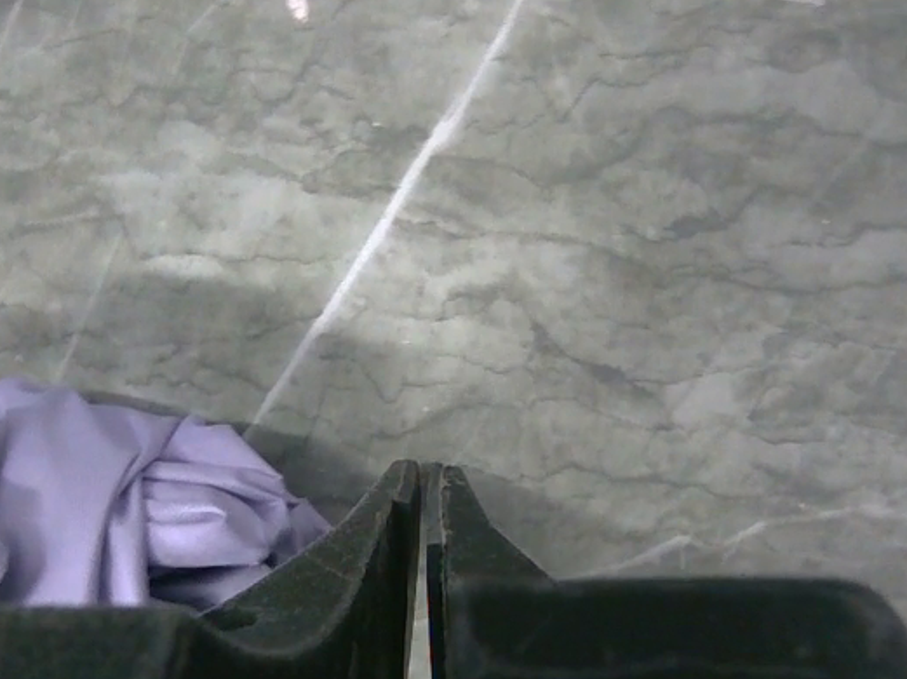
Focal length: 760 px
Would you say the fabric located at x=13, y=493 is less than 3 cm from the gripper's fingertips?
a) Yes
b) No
b
